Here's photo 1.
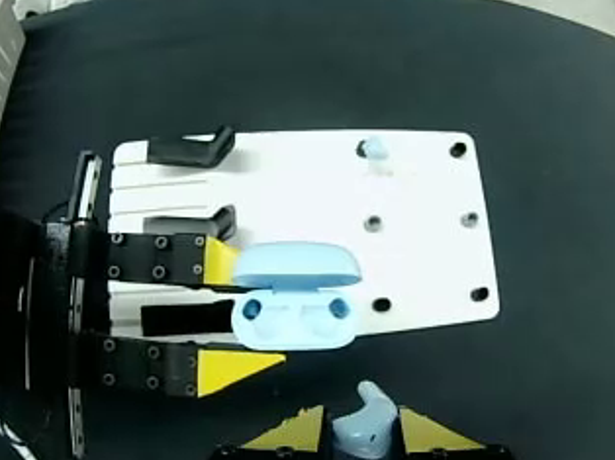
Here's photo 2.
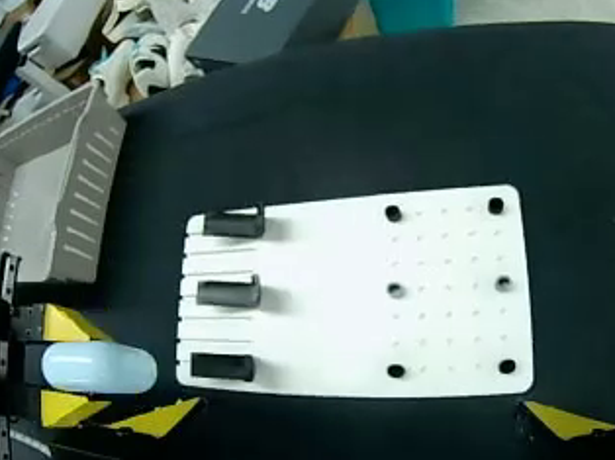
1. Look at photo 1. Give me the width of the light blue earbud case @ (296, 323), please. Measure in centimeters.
4.0 cm
